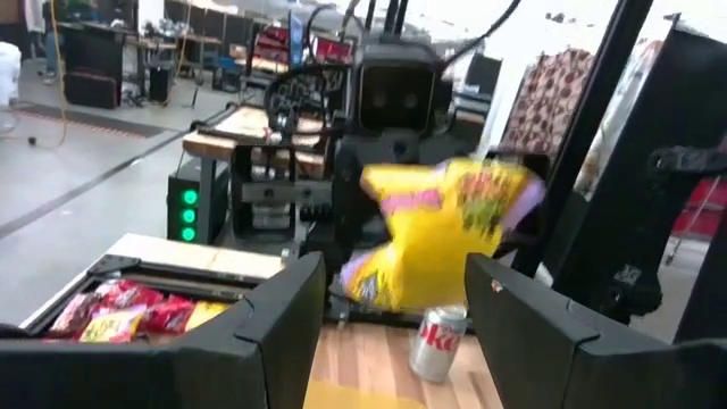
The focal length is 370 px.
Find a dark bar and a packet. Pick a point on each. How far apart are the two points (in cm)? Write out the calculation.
Dark bar: at (584, 131), depth ~ 56.8 cm
Packet: at (448, 203), depth ~ 12.1 cm
Difference in the image plane ~ 33.5 cm
Depth difference = 56.8 - 12.1 = 44.7 cm
Distance = sqrt(difference in the image plane**2 + depth difference**2) = sqrt(33.5**2 + 44.7**2) = 55.9 cm
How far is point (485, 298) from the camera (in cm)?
9.2
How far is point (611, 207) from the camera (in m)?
2.058
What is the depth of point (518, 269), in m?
0.661
